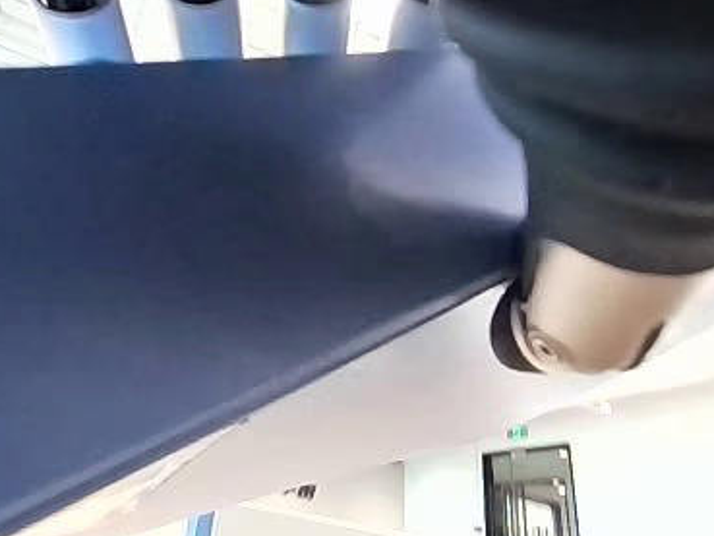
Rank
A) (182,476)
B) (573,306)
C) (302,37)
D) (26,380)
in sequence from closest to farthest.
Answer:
(26,380) < (573,306) < (302,37) < (182,476)

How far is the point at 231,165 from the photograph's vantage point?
0.302 ft

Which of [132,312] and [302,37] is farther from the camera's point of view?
[302,37]

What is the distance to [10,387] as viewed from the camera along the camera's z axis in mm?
67

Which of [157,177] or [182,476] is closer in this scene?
[157,177]

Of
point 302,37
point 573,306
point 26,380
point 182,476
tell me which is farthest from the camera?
point 182,476

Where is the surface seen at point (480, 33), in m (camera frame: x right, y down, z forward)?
(0.013, -0.025, 0.063)

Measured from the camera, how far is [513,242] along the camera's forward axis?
10.4 centimetres

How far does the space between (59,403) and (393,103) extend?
3.05 inches

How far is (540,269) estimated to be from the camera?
91 mm

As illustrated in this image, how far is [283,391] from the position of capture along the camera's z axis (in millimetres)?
80

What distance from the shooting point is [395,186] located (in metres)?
0.104

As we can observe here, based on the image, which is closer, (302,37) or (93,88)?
(93,88)

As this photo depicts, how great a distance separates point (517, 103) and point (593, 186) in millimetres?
13

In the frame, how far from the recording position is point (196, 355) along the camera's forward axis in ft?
0.255

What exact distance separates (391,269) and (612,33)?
0.162ft

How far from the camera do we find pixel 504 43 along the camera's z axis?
0.201 feet

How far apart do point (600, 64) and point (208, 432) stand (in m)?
0.060

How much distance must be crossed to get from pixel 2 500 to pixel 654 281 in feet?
0.270

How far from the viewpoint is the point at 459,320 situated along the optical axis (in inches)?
4.75

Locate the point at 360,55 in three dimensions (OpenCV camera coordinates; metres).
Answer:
(0.001, -0.042, 0.115)

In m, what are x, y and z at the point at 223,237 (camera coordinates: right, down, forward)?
(-0.020, -0.005, 0.086)
